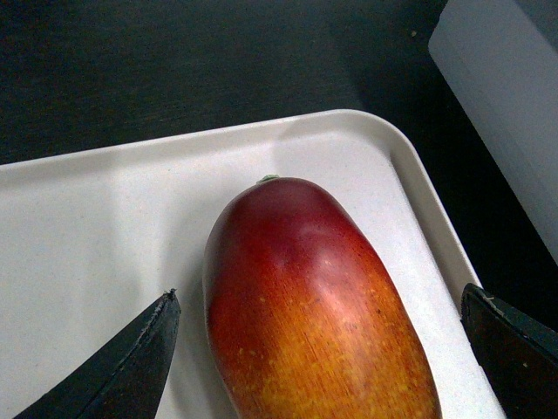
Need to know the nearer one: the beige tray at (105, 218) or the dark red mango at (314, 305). the dark red mango
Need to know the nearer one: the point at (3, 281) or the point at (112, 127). the point at (3, 281)
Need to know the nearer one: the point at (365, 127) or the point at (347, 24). the point at (365, 127)
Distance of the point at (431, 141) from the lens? 19.2 centimeters
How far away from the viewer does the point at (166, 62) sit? 21.0 centimeters
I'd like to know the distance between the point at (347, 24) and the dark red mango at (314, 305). 21.4 centimeters
